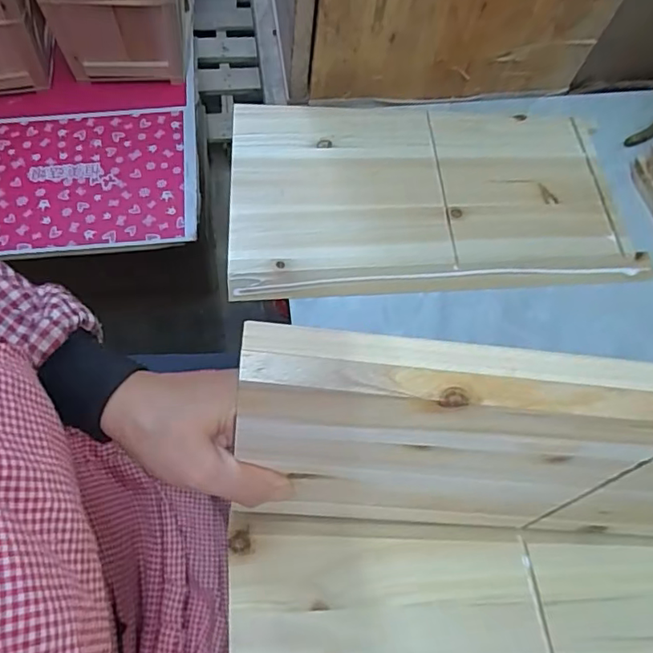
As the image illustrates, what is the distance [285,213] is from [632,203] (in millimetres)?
334

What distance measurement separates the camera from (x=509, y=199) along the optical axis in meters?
0.535

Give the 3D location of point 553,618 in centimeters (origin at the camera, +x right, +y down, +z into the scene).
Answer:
(14.1, 18.3, 40.1)

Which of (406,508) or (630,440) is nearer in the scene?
(630,440)

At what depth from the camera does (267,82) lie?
0.620 metres

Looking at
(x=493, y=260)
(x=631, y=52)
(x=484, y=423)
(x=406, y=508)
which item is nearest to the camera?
(x=484, y=423)

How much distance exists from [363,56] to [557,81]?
224 mm

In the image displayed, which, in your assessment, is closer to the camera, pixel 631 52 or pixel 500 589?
pixel 500 589

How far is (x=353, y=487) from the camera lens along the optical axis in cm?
34.7

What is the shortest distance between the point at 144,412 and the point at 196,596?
0.842ft

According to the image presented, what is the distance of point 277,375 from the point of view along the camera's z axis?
227 mm

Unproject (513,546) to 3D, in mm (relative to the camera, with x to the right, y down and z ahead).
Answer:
(122, 146, 413)

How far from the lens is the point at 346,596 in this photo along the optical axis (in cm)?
38.9

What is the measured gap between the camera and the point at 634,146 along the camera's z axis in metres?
0.598

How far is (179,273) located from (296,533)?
0.754m

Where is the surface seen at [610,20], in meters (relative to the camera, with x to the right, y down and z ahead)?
(0.275, -0.303, 0.549)

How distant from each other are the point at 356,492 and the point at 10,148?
862mm

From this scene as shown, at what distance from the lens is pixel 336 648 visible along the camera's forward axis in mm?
376

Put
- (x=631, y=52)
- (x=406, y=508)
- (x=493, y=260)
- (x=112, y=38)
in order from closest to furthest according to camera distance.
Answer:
(x=406, y=508) < (x=493, y=260) < (x=631, y=52) < (x=112, y=38)

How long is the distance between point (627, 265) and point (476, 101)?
9.11 inches

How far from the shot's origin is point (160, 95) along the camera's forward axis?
935mm

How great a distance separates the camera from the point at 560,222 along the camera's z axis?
531 millimetres

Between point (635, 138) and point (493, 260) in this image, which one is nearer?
point (493, 260)
